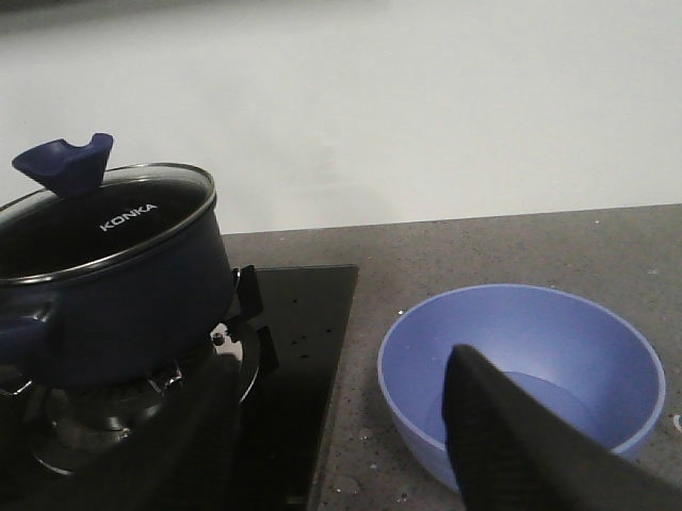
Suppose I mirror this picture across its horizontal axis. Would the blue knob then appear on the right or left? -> left
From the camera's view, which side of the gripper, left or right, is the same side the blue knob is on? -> left
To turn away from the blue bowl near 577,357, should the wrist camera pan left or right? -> left
